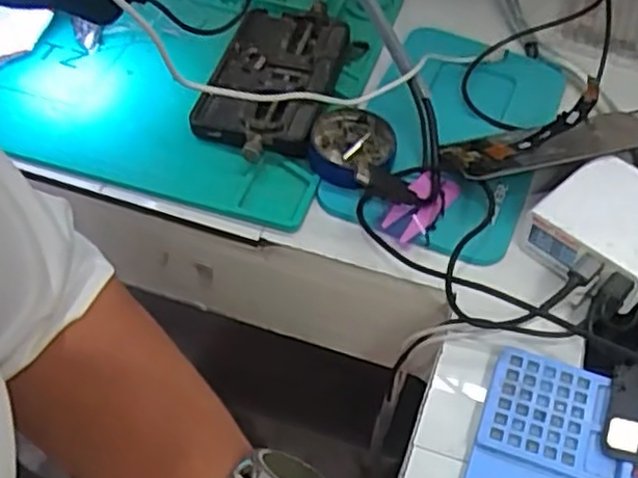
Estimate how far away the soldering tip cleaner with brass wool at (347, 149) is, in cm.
51.4
